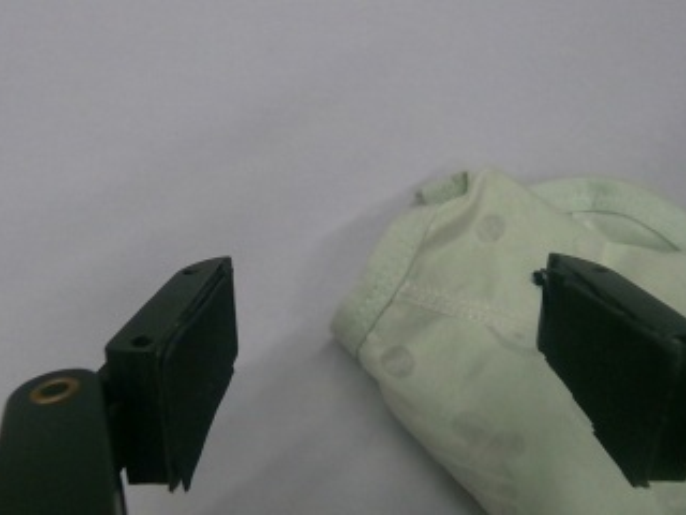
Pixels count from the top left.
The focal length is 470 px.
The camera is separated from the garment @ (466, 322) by 12.4 cm.
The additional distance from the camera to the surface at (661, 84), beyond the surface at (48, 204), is 3.2 cm.
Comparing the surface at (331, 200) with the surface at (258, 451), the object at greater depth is the surface at (331, 200).
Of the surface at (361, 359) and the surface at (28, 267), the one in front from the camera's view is the surface at (361, 359).
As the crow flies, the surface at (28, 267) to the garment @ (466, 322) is 13.4 cm.
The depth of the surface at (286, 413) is 12.9 cm.
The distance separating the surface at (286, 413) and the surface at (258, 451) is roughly 1.2 cm.
